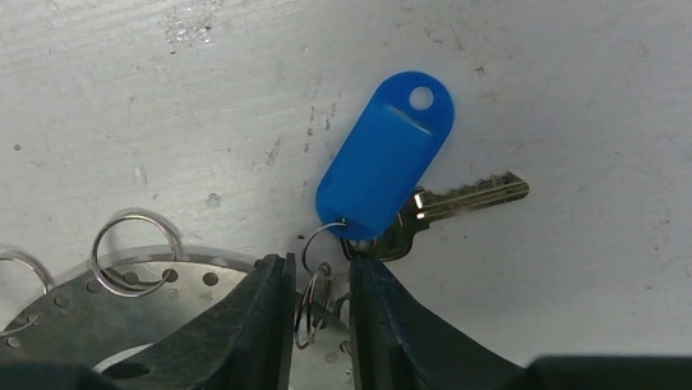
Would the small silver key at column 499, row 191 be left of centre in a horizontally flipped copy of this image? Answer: yes
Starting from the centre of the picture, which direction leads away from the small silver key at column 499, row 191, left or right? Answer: left
